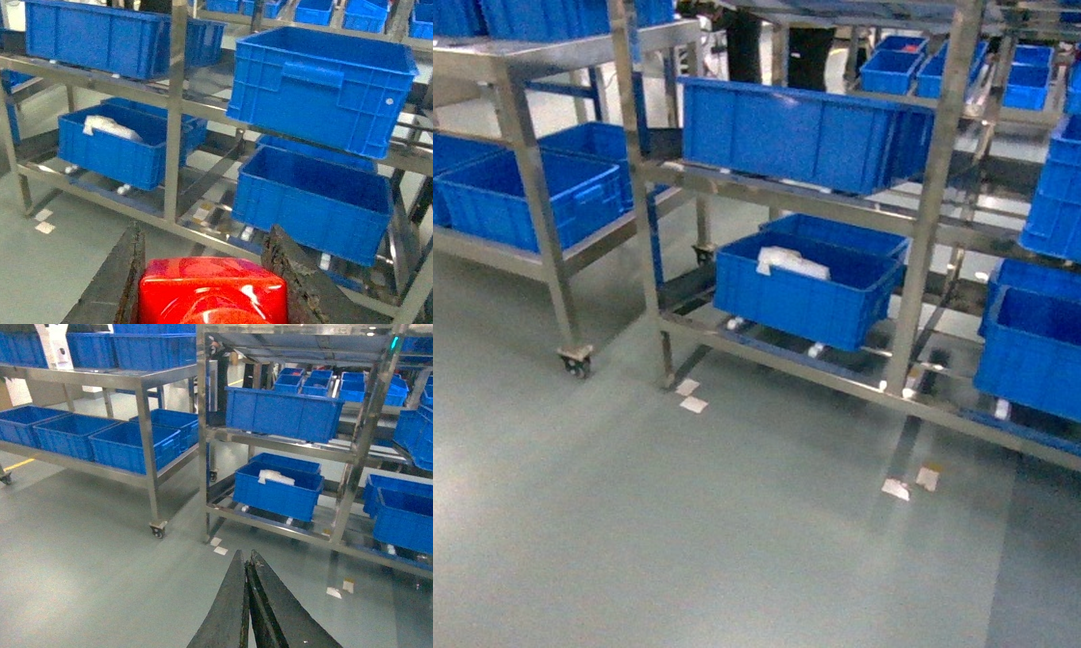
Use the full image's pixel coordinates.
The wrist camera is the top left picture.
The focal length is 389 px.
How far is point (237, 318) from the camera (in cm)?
7.0
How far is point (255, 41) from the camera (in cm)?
85.0
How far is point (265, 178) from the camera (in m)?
1.434
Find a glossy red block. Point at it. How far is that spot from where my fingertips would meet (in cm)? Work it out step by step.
Where the fingertips would meet: at (199, 239), depth ≈ 10.1 cm
Glossy red block: at (211, 315), depth ≈ 7.0 cm
Ahead = object depth − fingertip depth = 7.0 − 10.1 = -3.1 cm
Right of the fingertips ≈ -0.1 cm
Down from the fingertips ≈ 0.7 cm
Distance = √(ahead² + right² + down²) = √((-3.1)² + (-0.1)² + 0.7²) = 3.2 cm
